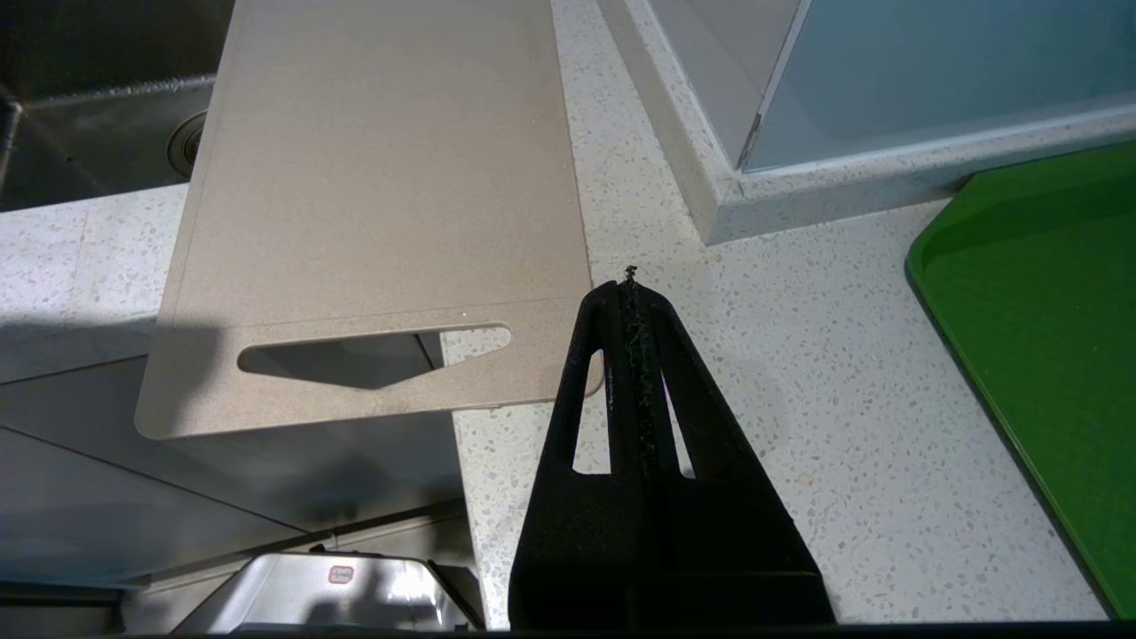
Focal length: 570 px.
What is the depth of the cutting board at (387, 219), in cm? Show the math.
Physical size ≈ 24.9 cm
Opposite edges: (183, 219), (579, 219)
Size in the image = 579 − 183 = 396 px
Distance from the camera = focal length × physical size ÷ size in the image = 570 × 24.9 ÷ 396 = 35.8 cm
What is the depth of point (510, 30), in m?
0.437
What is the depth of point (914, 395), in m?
0.317
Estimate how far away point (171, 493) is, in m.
0.654
